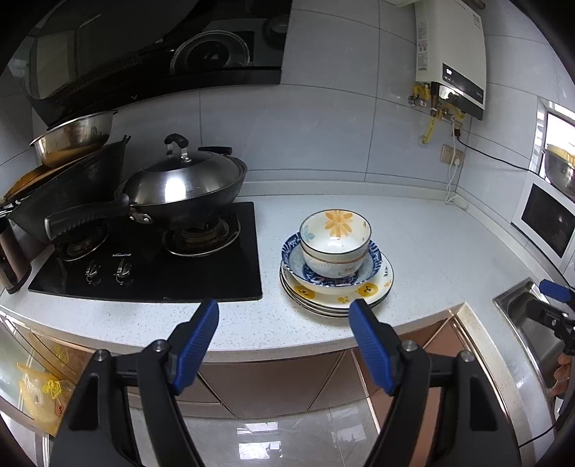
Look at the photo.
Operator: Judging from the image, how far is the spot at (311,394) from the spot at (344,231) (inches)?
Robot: ~19.8 inches
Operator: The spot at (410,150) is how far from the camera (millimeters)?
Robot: ~764 millimeters
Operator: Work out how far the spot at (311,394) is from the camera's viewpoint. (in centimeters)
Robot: ~55.0 centimeters
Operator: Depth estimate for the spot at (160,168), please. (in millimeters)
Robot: ~383 millimeters
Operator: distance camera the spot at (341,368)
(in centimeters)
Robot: ~44.0 centimeters
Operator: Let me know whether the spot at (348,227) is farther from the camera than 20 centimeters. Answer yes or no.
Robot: Yes
